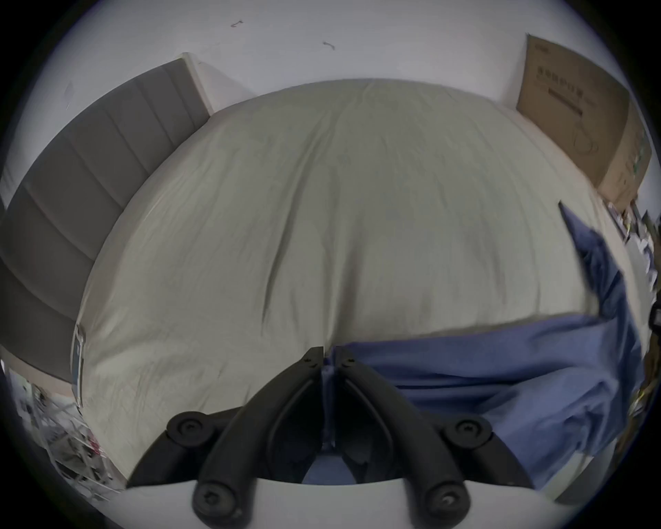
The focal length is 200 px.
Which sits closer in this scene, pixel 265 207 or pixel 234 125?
pixel 265 207

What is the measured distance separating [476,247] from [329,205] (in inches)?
5.65

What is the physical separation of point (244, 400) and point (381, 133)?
0.36 metres

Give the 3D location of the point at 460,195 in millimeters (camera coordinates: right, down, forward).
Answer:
(139, -75, 172)

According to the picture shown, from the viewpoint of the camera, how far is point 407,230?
15.8 centimetres

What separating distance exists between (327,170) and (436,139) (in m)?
0.19

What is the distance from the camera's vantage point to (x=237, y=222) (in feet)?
0.62

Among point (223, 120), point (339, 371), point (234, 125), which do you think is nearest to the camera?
point (339, 371)

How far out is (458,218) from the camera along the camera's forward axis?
6.24 inches

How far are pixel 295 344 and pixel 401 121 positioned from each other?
1.216 ft

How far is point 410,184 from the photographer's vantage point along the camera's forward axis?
0.19 m

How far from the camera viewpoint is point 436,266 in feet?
0.46

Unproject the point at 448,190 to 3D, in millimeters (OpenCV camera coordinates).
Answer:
(127, -80, 176)

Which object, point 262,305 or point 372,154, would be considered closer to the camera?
point 262,305

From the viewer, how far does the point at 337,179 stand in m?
0.20

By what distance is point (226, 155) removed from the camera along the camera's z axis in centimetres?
28.4

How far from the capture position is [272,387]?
0.07 metres

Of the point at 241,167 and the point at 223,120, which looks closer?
the point at 241,167

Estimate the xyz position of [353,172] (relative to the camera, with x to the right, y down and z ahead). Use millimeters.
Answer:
(25, -105, 204)

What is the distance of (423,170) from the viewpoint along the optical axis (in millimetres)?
195

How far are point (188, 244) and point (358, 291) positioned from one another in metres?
0.20

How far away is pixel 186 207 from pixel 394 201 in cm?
27.8

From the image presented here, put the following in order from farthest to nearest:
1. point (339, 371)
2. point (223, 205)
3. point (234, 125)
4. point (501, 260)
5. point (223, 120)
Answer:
point (223, 120) → point (234, 125) → point (223, 205) → point (501, 260) → point (339, 371)
